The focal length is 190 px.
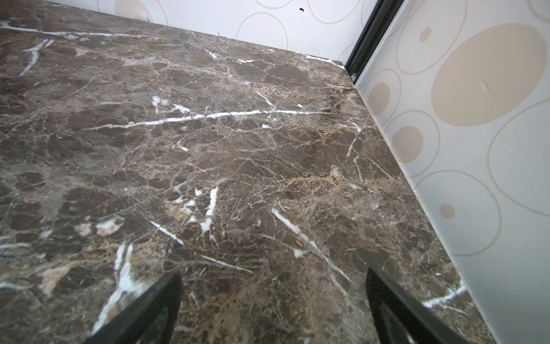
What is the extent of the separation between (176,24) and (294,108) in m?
0.26

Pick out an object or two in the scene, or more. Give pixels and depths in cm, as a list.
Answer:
- side wall (476, 178): 22.7 cm

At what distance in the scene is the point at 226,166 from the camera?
7.44 inches

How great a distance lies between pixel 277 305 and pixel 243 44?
35.7cm

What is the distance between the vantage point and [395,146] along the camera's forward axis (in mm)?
338

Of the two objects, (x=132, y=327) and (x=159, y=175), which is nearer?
(x=132, y=327)

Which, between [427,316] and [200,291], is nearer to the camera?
[427,316]

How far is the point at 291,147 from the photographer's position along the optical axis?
223 millimetres

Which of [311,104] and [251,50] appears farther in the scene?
[251,50]

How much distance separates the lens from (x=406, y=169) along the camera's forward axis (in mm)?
313

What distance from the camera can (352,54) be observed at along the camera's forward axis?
40.6 centimetres

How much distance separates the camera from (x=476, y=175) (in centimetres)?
22.8

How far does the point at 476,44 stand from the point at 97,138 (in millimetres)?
429

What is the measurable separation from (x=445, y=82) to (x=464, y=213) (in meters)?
0.17

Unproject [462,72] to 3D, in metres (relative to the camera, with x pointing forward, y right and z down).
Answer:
(0.248, 0.243, -0.118)

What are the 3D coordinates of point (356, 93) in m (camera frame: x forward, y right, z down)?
(0.329, 0.140, -0.124)

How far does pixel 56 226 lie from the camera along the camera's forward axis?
13.1 cm

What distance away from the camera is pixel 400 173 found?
0.795 ft
